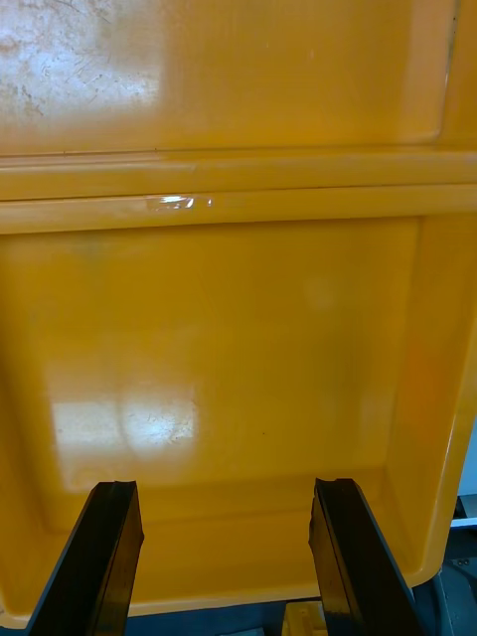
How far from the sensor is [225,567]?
311 mm

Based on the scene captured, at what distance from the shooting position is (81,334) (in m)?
0.275

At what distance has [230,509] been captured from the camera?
0.345m

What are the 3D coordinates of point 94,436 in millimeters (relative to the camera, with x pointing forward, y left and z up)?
(307, 106, -101)

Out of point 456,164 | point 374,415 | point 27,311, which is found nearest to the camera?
point 456,164

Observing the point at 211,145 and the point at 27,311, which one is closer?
the point at 211,145

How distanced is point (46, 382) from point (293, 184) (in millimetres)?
224

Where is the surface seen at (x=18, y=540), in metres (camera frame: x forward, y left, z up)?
(0.305, 0.167, -0.183)

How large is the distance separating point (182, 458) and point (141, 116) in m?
0.255

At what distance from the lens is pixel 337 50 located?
0.225 metres

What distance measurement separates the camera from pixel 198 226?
255 millimetres

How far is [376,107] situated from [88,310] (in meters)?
0.227

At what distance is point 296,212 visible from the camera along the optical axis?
19.3 centimetres

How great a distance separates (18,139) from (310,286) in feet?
0.677

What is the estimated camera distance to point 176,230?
10.02 inches

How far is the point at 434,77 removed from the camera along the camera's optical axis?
23.4 centimetres

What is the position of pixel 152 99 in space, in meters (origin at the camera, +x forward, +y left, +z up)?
(0.227, 0.045, 0.122)

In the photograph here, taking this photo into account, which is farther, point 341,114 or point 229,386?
point 229,386

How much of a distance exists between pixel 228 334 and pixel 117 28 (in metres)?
0.197

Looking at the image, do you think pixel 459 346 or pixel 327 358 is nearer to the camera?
pixel 459 346

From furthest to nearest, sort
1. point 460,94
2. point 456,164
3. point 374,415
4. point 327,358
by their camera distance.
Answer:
point 374,415
point 327,358
point 460,94
point 456,164

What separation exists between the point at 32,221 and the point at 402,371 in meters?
0.275

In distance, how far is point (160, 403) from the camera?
0.301m
